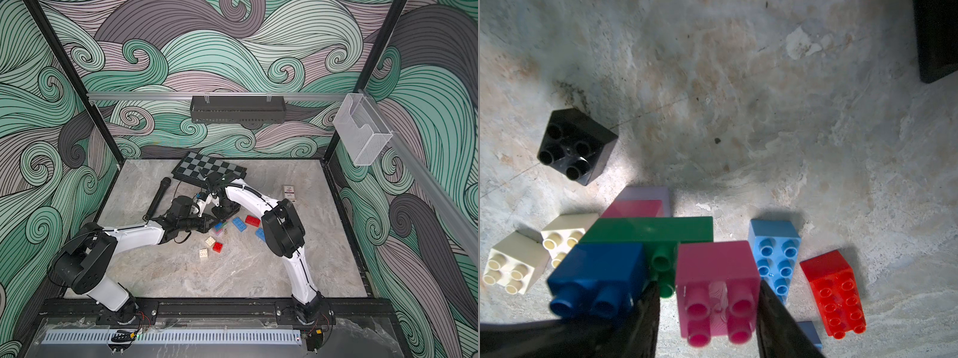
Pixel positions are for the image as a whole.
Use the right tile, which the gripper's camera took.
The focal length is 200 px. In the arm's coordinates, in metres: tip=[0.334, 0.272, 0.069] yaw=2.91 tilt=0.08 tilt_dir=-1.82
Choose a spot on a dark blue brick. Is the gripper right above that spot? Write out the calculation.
Dark blue brick: at (597, 270)
Going straight down, the gripper lands at: (705, 291)
Offset right in the picture ≈ -0.041 m
Offset up in the picture ≈ 0.022 m
Picture right, in the arm's axes = (cos(yaw), sin(yaw)) = (cos(2.91), sin(2.91)) = (-0.973, 0.230)
Picture up, in the arm's axes = (-sin(yaw), cos(yaw)) = (-0.230, -0.973)
Move = offset right × picture right + offset up × picture up = -0.041 × (-0.973, 0.230) + 0.022 × (-0.230, -0.973) = (0.035, -0.031) m
Goal = tip + move = (0.334, 0.272) + (0.035, -0.031) = (0.369, 0.241) m
Distance to move = √(0.035² + (-0.031)²) = 0.047 m
Lined up (within 0.02 m)? 0.047 ≥ 0.02, so no
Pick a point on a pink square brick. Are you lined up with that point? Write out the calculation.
Pink square brick: at (717, 272)
Going straight down, the gripper lands at: (705, 291)
Offset right in the picture ≈ 0.004 m
Offset up in the picture ≈ 0.025 m
Picture right, in the arm's axes = (cos(yaw), sin(yaw)) = (cos(2.91), sin(2.91)) = (-0.973, 0.230)
Picture up, in the arm's axes = (-sin(yaw), cos(yaw)) = (-0.230, -0.973)
Move = offset right × picture right + offset up × picture up = 0.004 × (-0.973, 0.230) + 0.025 × (-0.230, -0.973) = (-0.010, -0.023) m
Goal = tip + move = (0.334, 0.272) + (-0.010, -0.023) = (0.324, 0.249) m
Distance to move = √((-0.010)² + (-0.023)²) = 0.025 m
Lined up (within 0.02 m)? 0.025 ≥ 0.02, so no
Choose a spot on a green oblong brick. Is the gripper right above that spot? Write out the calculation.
Green oblong brick: at (650, 228)
Going straight down, the gripper lands at: (705, 291)
Offset right in the picture ≈ -0.026 m
Offset up in the picture ≈ 0.024 m
Picture right, in the arm's axes = (cos(yaw), sin(yaw)) = (cos(2.91), sin(2.91)) = (-0.973, 0.230)
Picture up, in the arm's axes = (-sin(yaw), cos(yaw)) = (-0.230, -0.973)
Move = offset right × picture right + offset up × picture up = -0.026 × (-0.973, 0.230) + 0.024 × (-0.230, -0.973) = (0.020, -0.029) m
Goal = tip + move = (0.334, 0.272) + (0.020, -0.029) = (0.354, 0.243) m
Distance to move = √(0.020² + (-0.029)²) = 0.035 m
Lined up (within 0.02 m)? 0.035 ≥ 0.02, so no
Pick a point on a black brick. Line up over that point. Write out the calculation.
Black brick: at (577, 146)
Going straight down, the gripper lands at: (705, 291)
Offset right in the picture ≈ -0.070 m
Offset up in the picture ≈ 0.056 m
Picture right, in the arm's axes = (cos(yaw), sin(yaw)) = (cos(2.91), sin(2.91)) = (-0.973, 0.230)
Picture up, in the arm's axes = (-sin(yaw), cos(yaw)) = (-0.230, -0.973)
Move = offset right × picture right + offset up × picture up = -0.070 × (-0.973, 0.230) + 0.056 × (-0.230, -0.973) = (0.055, -0.071) m
Goal = tip + move = (0.334, 0.272) + (0.055, -0.071) = (0.389, 0.201) m
Distance to move = √(0.055² + (-0.071)²) = 0.090 m
Lined up to begin with (within 0.02 m)? 0.090 ≥ 0.02, so no
